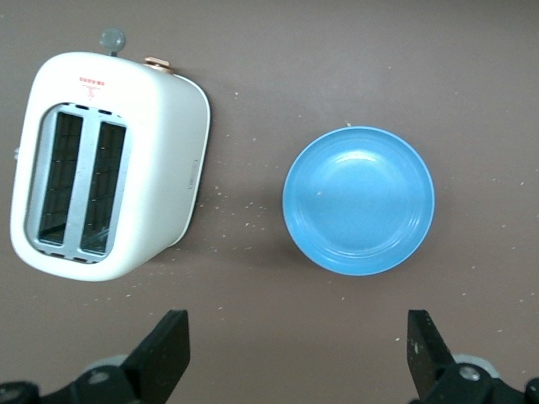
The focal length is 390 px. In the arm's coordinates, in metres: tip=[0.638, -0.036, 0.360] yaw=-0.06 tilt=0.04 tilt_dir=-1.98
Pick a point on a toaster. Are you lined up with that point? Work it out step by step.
Toaster: at (106, 164)
Where the gripper would land: (319, 186)
Gap right in the picture ≈ -0.206 m
Gap up in the picture ≈ 0.047 m
Picture right, in the arm's axes = (cos(yaw), sin(yaw)) = (cos(-0.06), sin(-0.06)) = (0.998, -0.060)
Picture up, in the arm's axes = (-sin(yaw), cos(yaw)) = (0.060, 0.998)
Move = gap right · picture right + gap up · picture up = -0.206 · (0.998, -0.060) + 0.047 · (0.060, 0.998) = (-0.203, 0.059) m
Target = tip + move = (0.638, -0.036) + (-0.203, 0.059) = (0.435, 0.023) m
Length of the move = √((-0.203)² + 0.059²) = 0.211 m
Lined up (within 0.02 m)? 0.211 ≥ 0.02, so no
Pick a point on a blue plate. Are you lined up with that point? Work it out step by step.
Blue plate: at (358, 199)
Where the gripper would land: (319, 186)
Gap right in the picture ≈ 0.051 m
Gap up in the picture ≈ -0.018 m
Picture right, in the arm's axes = (cos(yaw), sin(yaw)) = (cos(-0.06), sin(-0.06)) = (0.998, -0.060)
Picture up, in the arm's axes = (-sin(yaw), cos(yaw)) = (0.060, 0.998)
Move = gap right · picture right + gap up · picture up = 0.051 · (0.998, -0.060) + (-0.018) · (0.060, 0.998) = (0.050, -0.021) m
Target = tip + move = (0.638, -0.036) + (0.050, -0.021) = (0.688, -0.057) m
Length of the move = √(0.050² + (-0.021)²) = 0.054 m
Lined up (within 0.02 m)? 0.054 ≥ 0.02, so no
